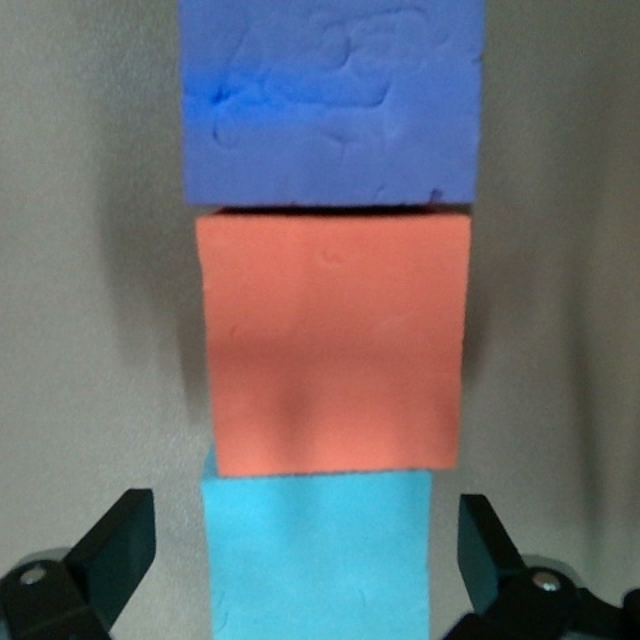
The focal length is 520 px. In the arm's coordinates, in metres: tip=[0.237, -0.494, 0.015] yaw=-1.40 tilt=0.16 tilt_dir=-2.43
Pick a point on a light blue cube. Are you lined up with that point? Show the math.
Light blue cube: at (316, 552)
Where the gripper would land: (307, 521)
Error right in the image ≈ 0.002 m
Error up in the image ≈ 0.012 m, ignoring height (the point only appears below the landing spot because of the viewpoint)
Image right, in the arm's axes = (cos(yaw), sin(yaw)) = (cos(-1.40), sin(-1.40)) = (0.170, -0.985)
Image up, in the arm's axes = (-sin(yaw), cos(yaw)) = (0.985, 0.170)
Move = error right × image right + error up × image up = 0.002 × (0.170, -0.985) + 0.012 × (0.985, 0.170) = (0.012, 0.000) m
Goal = tip + move = (0.237, -0.494) + (0.012, 0.000) = (0.249, -0.494) m
Distance to move = √(0.012² + 0.000²) = 0.012 m
Lined up (within 0.02 m)? 0.012 < 0.02, so yes
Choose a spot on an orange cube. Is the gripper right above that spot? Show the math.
Orange cube: at (334, 340)
Where the gripper would land: (307, 521)
Error right in the image ≈ 0.007 m
Error up in the image ≈ 0.067 m
Image right, in the arm's axes = (cos(yaw), sin(yaw)) = (cos(-1.40), sin(-1.40)) = (0.170, -0.985)
Image up, in the arm's axes = (-sin(yaw), cos(yaw)) = (0.985, 0.170)
Move = error right × image right + error up × image up = 0.007 × (0.170, -0.985) + 0.067 × (0.985, 0.170) = (0.067, 0.004) m
Goal = tip + move = (0.237, -0.494) + (0.067, 0.004) = (0.304, -0.490) m
Distance to move = √(0.067² + 0.004²) = 0.067 m
Lined up (within 0.02 m)? 0.067 ≥ 0.02, so no
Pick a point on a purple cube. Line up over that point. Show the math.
Purple cube: at (334, 100)
Where the gripper would land: (307, 521)
Error right in the image ≈ 0.008 m
Error up in the image ≈ 0.118 m
Image right, in the arm's axes = (cos(yaw), sin(yaw)) = (cos(-1.40), sin(-1.40)) = (0.170, -0.985)
Image up, in the arm's axes = (-sin(yaw), cos(yaw)) = (0.985, 0.170)
Move = error right × image right + error up × image up = 0.008 × (0.170, -0.985) + 0.118 × (0.985, 0.170) = (0.118, 0.012) m
Goal = tip + move = (0.237, -0.494) + (0.118, 0.012) = (0.355, -0.482) m
Distance to move = √(0.118² + 0.012²) = 0.119 m
Lined up before the move (within 0.02 m)? 0.119 ≥ 0.02, so no
